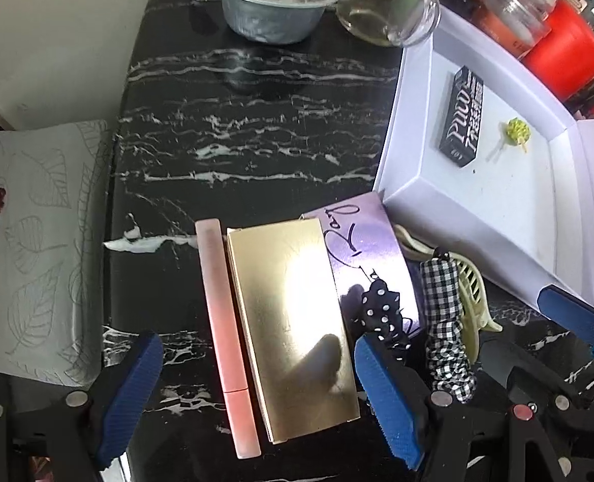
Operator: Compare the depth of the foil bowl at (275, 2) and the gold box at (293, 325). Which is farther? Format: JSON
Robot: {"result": "foil bowl"}
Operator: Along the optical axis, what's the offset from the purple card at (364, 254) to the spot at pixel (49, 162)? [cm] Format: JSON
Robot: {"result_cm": 25}
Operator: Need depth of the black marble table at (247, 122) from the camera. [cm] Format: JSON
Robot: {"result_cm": 20}
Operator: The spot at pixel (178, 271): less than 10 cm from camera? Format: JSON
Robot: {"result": false}
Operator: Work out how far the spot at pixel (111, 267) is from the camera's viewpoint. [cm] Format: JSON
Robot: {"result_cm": 16}
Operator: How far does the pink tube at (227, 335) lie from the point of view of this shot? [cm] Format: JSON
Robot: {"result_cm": 15}
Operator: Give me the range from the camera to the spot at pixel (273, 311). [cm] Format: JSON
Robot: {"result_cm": 13}
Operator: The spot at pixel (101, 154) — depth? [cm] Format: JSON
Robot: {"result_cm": 46}
